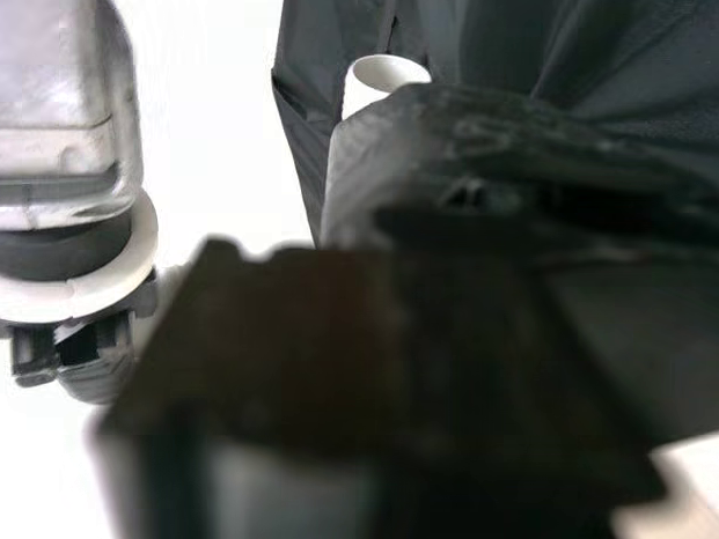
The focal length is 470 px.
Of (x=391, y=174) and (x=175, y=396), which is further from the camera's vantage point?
(x=391, y=174)

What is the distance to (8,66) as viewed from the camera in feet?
0.412

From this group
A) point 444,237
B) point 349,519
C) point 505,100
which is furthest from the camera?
point 505,100

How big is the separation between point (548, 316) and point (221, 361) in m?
0.060

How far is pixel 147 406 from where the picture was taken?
0.075m

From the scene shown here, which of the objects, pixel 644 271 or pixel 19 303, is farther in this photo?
pixel 19 303

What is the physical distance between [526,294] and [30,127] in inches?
5.39

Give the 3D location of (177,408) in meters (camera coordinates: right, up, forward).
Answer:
(-0.028, -0.022, 0.074)

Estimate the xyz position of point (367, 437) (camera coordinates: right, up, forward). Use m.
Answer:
(0.001, -0.025, 0.070)

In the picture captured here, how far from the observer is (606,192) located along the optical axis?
0.117 metres

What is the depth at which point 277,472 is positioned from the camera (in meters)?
0.068

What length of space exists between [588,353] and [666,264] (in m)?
0.031

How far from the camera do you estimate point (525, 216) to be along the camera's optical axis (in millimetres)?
111

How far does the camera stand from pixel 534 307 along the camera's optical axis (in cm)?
8.9

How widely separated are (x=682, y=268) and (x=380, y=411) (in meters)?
0.080

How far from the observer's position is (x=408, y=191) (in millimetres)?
114

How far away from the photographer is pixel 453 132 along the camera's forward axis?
5.16 inches

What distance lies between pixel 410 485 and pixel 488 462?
1.2 centimetres

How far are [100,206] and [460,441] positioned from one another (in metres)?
0.130

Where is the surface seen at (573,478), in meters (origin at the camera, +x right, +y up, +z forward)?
(0.032, -0.031, 0.071)

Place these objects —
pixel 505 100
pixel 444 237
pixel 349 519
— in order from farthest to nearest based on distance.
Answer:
pixel 505 100 > pixel 444 237 > pixel 349 519

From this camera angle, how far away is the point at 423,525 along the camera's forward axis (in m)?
0.063
